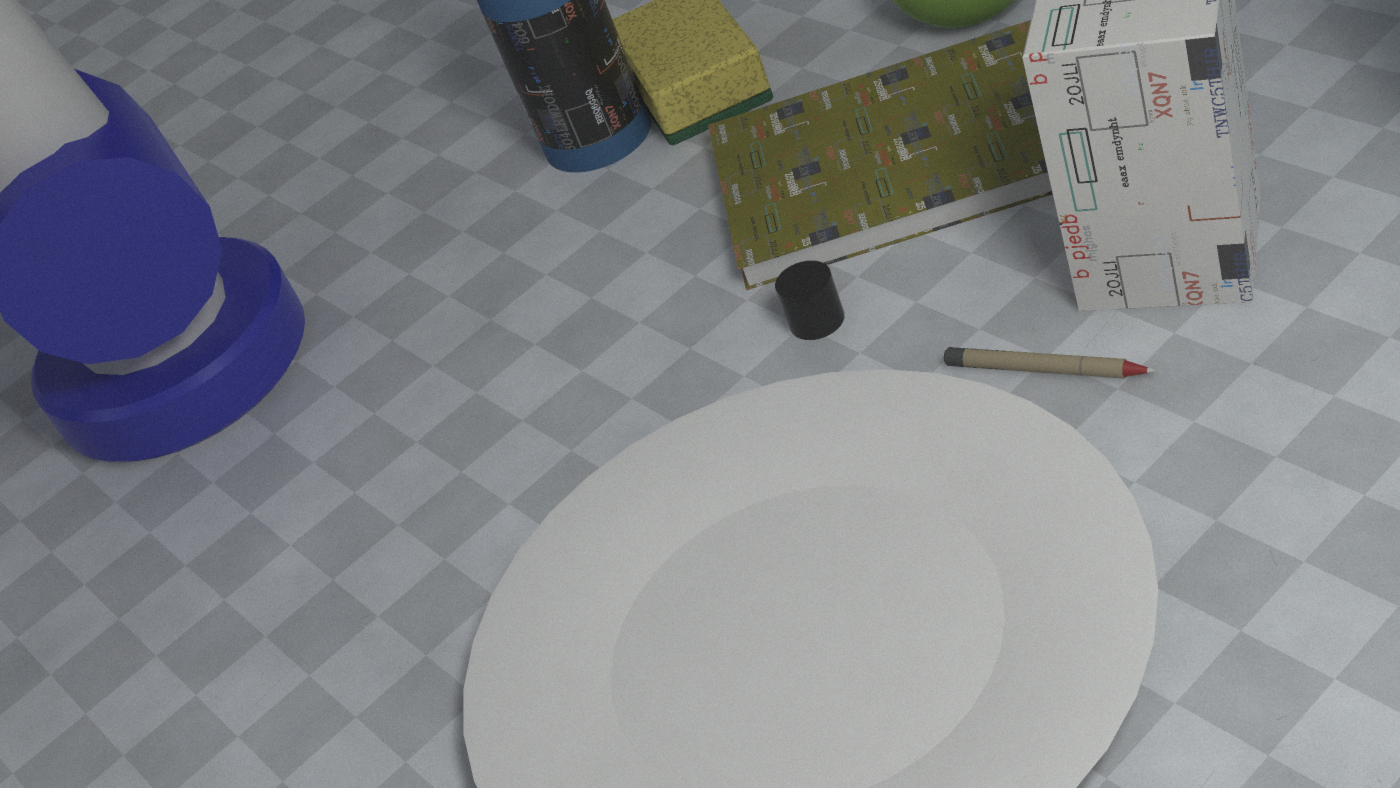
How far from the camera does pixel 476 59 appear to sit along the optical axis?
1.084 m

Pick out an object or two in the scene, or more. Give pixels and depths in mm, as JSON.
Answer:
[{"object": "sponge", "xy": [692, 64], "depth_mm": 943}, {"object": "pen", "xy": [1043, 363], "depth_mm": 746}]

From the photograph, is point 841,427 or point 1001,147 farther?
point 1001,147

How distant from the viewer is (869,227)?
2.736 feet

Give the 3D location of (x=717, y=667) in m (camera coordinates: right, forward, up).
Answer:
(0.006, 0.685, -0.101)

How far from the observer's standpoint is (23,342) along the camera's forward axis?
100.7cm

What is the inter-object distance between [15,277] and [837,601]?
15.55 inches

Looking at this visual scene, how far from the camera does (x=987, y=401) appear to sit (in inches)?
28.71

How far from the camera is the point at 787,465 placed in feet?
2.450

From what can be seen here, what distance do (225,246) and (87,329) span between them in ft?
0.391

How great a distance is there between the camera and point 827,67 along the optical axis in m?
0.964

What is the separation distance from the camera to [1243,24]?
0.882 metres

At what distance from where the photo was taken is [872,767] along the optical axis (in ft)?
2.074

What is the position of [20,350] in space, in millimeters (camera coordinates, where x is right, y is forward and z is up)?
(-367, 1002, 24)

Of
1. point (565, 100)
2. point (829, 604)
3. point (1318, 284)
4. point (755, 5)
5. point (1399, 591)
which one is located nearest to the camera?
point (1399, 591)

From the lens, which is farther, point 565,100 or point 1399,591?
point 565,100

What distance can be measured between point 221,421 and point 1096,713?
463 mm

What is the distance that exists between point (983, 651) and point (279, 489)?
0.353m
